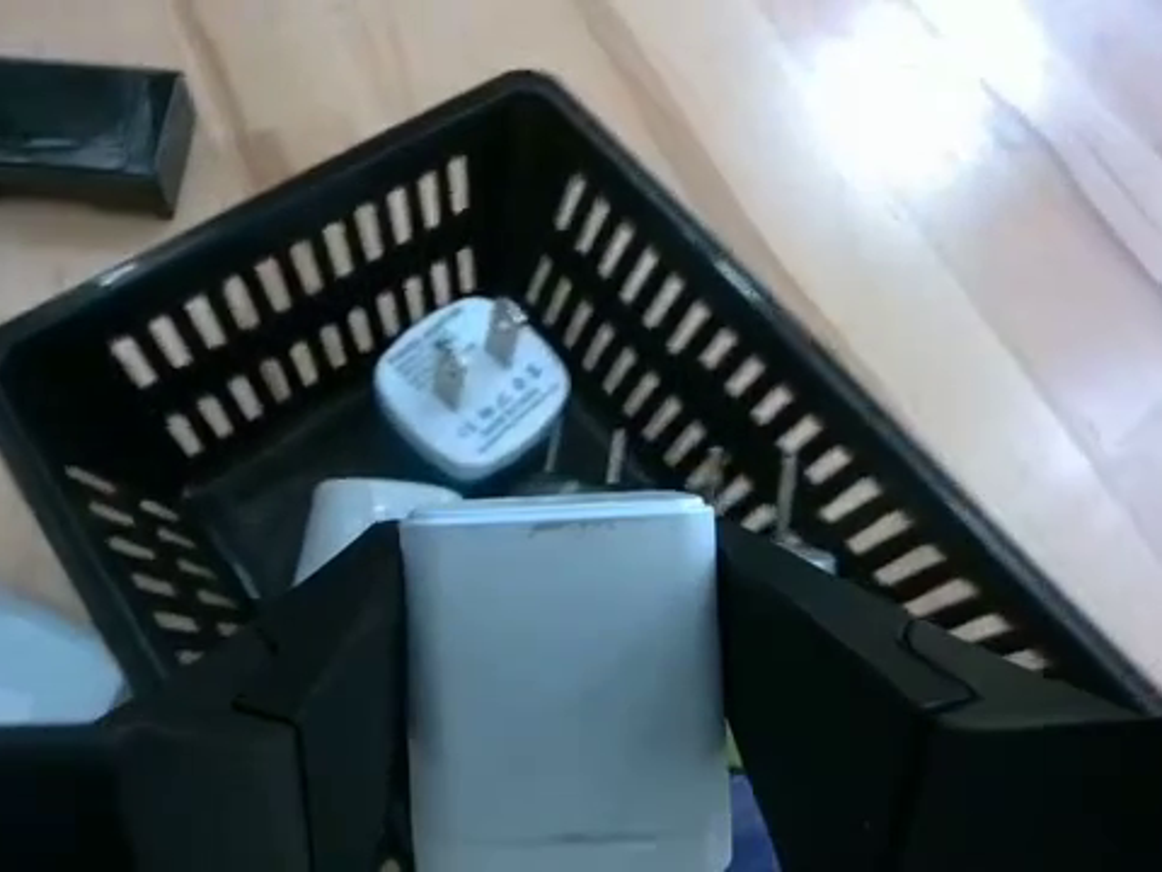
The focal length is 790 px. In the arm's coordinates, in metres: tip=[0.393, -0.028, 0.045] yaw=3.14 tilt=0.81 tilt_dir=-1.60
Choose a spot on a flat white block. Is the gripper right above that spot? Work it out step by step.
Flat white block: at (560, 643)
Spot straight below the gripper: (575, 569)
Gap right in the picture: about -0.004 m
Gap up in the picture: about -0.013 m
Picture right, in the arm's axes = (cos(yaw), sin(yaw)) = (cos(3.14), sin(3.14)) = (-1.000, 0.002)
Picture up, in the arm's axes = (-sin(yaw), cos(yaw)) = (-0.002, -1.000)
Move = gap right * picture right + gap up * picture up = -0.004 * (-1.000, 0.002) + (-0.013) * (-0.002, -1.000) = (0.004, 0.013) m
Goal = tip + move = (0.393, -0.028) + (0.004, 0.013) = (0.397, -0.015) m
Distance to move = sqrt(0.004^2 + 0.013^2) = 0.014 m
Lined up (within 0.02 m)? 0.014 < 0.02, so yes
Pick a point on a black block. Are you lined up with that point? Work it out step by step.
Black block: at (35, 127)
Spot straight below the gripper: (575, 569)
Gap right in the picture: about -0.118 m
Gap up in the picture: about 0.112 m
Picture right, in the arm's axes = (cos(yaw), sin(yaw)) = (cos(3.14), sin(3.14)) = (-1.000, 0.002)
Picture up, in the arm's axes = (-sin(yaw), cos(yaw)) = (-0.002, -1.000)
Move = gap right * picture right + gap up * picture up = -0.118 * (-1.000, 0.002) + 0.112 * (-0.002, -1.000) = (0.118, -0.112) m
Goal = tip + move = (0.393, -0.028) + (0.118, -0.112) = (0.511, -0.140) m
Distance to move = sqrt(0.118^2 + (-0.112)^2) = 0.163 m
Lined up (within 0.02 m)? 0.163 >= 0.02, so no
